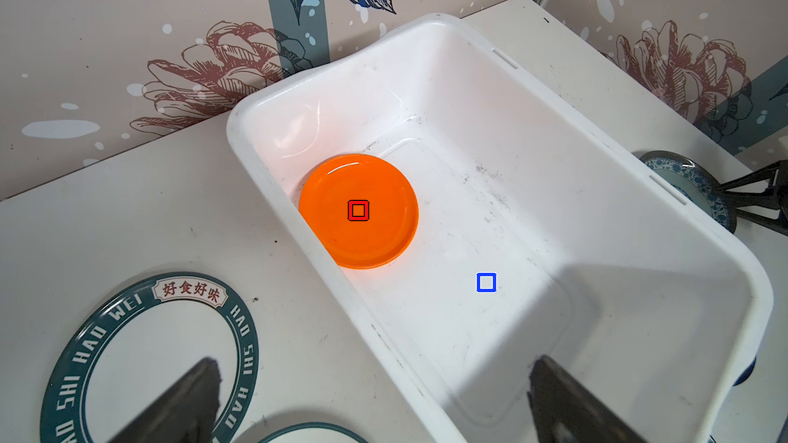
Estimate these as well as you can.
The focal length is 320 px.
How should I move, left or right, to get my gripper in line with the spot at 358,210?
Left.
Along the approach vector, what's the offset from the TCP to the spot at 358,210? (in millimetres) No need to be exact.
296 mm.
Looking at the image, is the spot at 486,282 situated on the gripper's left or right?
Right.
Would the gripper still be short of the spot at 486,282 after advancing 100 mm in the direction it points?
Yes.
